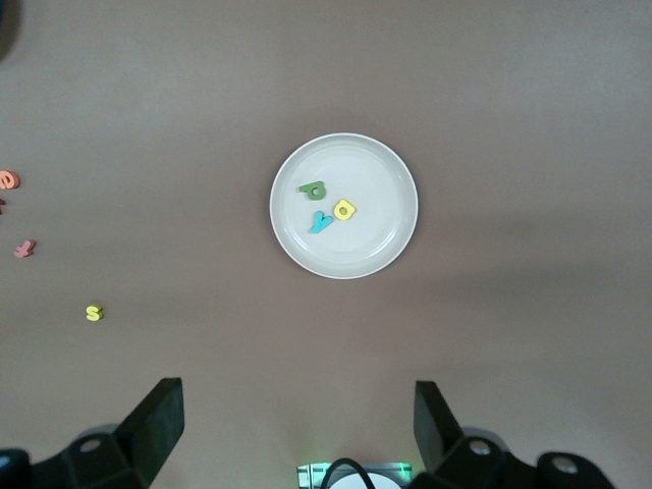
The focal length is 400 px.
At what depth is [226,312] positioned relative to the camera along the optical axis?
23.76 inches

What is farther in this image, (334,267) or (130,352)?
(130,352)

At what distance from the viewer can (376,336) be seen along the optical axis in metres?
0.605

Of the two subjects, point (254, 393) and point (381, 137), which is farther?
point (254, 393)

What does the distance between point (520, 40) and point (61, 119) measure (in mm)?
613

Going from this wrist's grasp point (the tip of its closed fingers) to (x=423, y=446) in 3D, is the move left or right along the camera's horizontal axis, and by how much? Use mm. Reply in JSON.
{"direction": "right", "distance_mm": 43}

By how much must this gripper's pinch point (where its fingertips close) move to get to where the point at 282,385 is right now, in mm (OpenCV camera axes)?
(-63, 165, 471)

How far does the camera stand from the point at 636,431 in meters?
0.631

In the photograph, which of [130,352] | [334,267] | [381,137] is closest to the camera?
[381,137]

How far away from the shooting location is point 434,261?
22.40 inches

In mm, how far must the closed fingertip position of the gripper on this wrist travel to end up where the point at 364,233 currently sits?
406

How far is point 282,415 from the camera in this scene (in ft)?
2.133

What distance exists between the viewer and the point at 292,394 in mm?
639

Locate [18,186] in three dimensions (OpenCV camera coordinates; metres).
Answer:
(-0.446, -0.085, 0.562)

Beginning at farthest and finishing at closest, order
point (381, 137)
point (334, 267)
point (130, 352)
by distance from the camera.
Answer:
point (130, 352) → point (334, 267) → point (381, 137)

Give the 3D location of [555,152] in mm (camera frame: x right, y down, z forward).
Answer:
(304, -125, 523)

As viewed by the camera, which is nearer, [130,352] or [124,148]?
[124,148]

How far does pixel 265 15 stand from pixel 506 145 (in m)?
0.354

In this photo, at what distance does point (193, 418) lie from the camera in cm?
65.9

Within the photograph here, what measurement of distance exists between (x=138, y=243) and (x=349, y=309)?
32.9cm

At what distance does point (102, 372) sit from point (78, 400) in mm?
76

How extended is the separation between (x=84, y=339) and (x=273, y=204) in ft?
1.281

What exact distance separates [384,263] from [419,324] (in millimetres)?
121

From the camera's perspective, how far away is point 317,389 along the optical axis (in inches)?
24.96

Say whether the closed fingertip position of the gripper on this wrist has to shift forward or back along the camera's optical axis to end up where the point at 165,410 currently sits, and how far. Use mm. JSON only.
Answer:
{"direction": "back", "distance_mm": 30}

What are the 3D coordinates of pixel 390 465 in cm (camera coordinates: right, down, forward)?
(10.6, 37.5, 66.9)

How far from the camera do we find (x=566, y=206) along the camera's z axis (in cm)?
54.1
